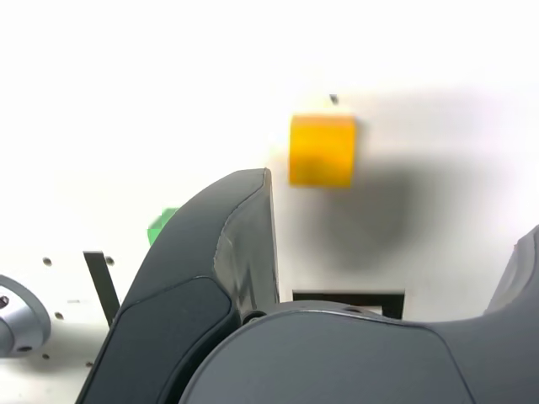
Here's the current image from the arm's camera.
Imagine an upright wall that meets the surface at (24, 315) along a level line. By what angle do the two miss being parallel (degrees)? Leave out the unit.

53

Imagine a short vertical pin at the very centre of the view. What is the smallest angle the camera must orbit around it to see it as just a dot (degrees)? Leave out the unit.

23

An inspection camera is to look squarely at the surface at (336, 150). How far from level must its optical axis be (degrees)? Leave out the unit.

84

